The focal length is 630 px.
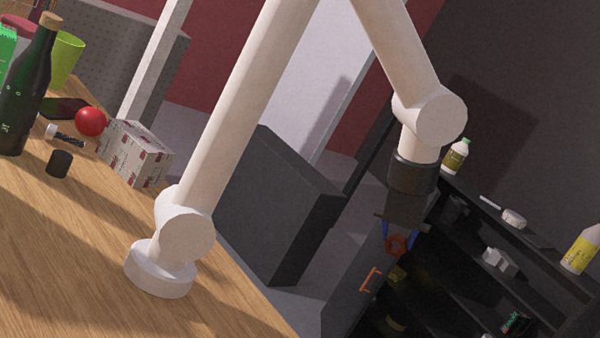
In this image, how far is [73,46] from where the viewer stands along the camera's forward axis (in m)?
1.30

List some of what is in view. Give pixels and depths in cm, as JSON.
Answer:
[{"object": "nut", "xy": [396, 250], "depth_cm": 99.6}, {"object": "box", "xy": [134, 153], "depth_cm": 111.1}, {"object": "cylinder", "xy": [59, 163], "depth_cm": 100.5}, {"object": "bolt", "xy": [55, 134], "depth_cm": 111.0}]

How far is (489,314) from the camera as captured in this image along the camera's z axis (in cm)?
222.0

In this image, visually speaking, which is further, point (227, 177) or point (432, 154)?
point (432, 154)

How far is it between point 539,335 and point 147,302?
170.7 centimetres

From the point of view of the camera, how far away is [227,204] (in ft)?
9.31

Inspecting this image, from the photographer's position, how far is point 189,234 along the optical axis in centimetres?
83.5

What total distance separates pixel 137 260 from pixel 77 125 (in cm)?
44.2

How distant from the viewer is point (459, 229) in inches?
94.45

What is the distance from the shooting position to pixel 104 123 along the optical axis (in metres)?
1.20

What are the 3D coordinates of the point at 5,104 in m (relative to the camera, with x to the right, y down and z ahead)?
(-0.451, -0.098, 0.967)

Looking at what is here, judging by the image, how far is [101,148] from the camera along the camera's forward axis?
1158mm

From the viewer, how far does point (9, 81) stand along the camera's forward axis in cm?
95.9

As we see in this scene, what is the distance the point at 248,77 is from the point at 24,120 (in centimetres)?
42.0

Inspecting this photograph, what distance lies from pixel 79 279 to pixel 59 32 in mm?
728

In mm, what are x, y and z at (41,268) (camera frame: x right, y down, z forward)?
(-327, 125, 792)
